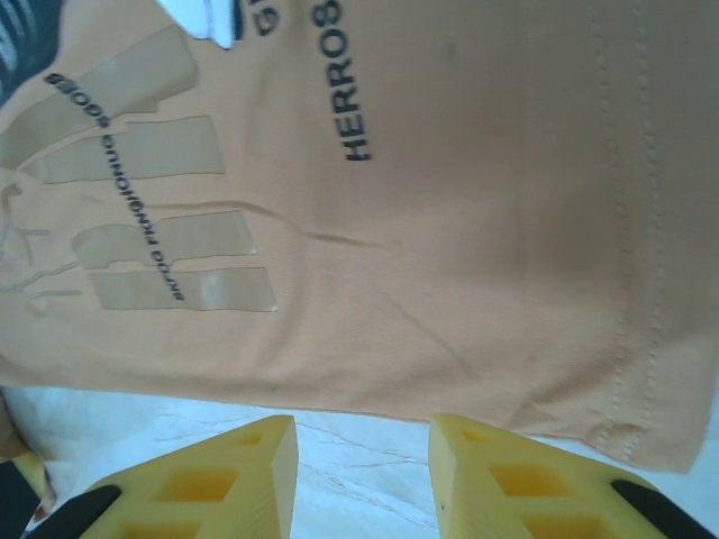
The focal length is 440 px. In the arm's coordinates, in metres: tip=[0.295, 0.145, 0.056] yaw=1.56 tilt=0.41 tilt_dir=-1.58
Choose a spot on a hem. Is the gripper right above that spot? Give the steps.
Hem: at (636, 281)
Spot straight below the gripper: (422, 326)
Offset right in the image ≈ 0.049 m
Offset up in the image ≈ 0.026 m
Image right, in the arm's axes = (cos(yaw), sin(yaw)) = (cos(1.56), sin(1.56)) = (0.011, 1.000)
Image up, in the arm's axes = (-sin(yaw), cos(yaw)) = (-1.000, 0.011)
Move = offset right × image right + offset up × image up = 0.049 × (0.011, 1.000) + 0.026 × (-1.000, 0.011) = (-0.025, 0.049) m
New position = tip + move = (0.295, 0.145) + (-0.025, 0.049) = (0.270, 0.194) m
Length of the move = √((-0.025)² + 0.049²) = 0.055 m
Lined up (within 0.02 m)? 0.055 ≥ 0.02, so no
